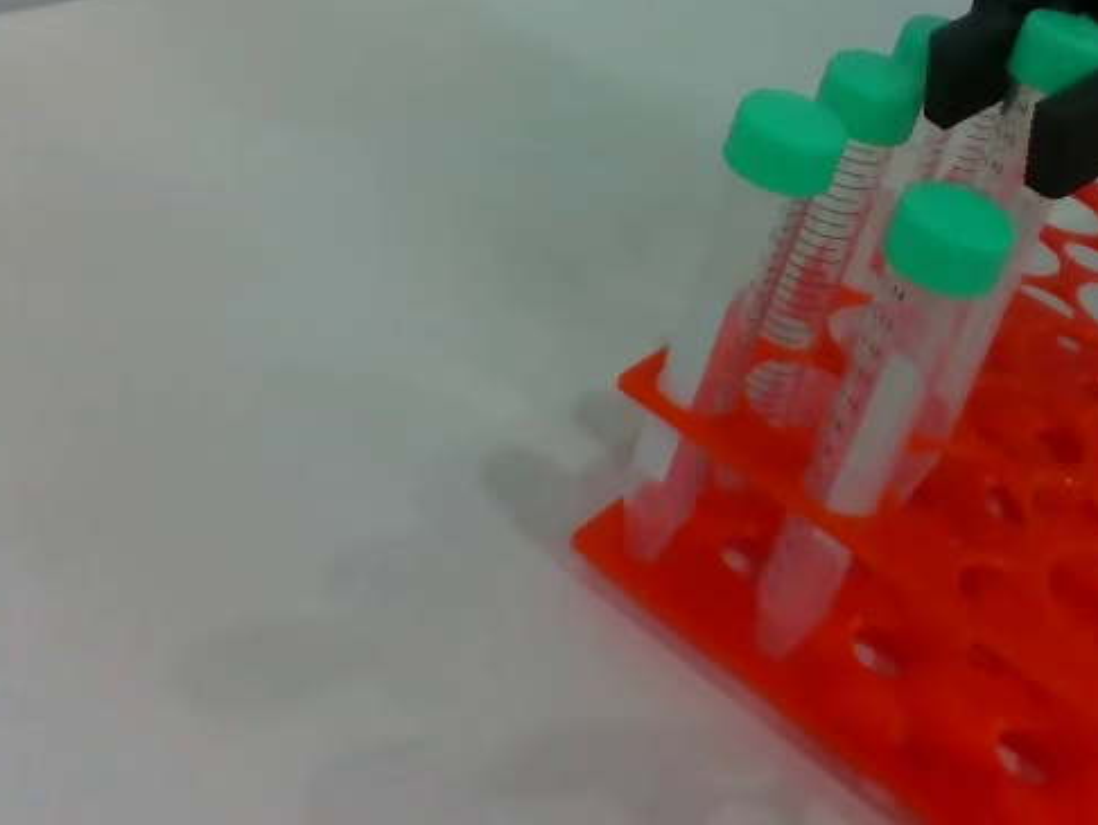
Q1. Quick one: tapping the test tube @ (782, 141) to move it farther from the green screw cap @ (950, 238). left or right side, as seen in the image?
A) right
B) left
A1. A

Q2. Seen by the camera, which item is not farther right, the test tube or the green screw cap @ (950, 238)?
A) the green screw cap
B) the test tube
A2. B

